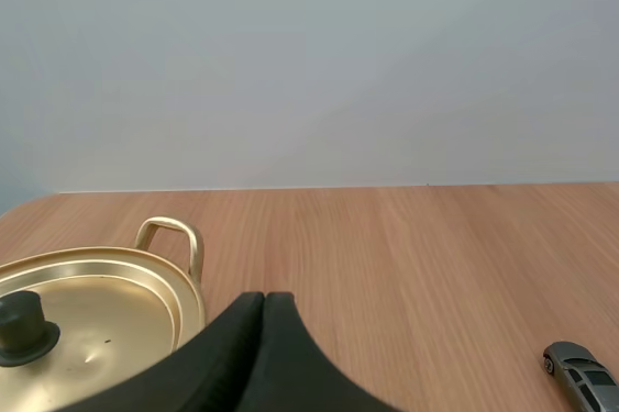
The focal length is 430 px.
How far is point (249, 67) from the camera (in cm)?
44.0
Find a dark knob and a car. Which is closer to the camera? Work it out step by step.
Dark knob: pixel (19, 324), depth ≈ 18.9 cm
Car: pixel (597, 394), depth ≈ 23.0 cm
Compare the depths: 18.9 < 23.0
Closer: dark knob
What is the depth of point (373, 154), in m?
0.490
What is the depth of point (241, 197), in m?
0.489
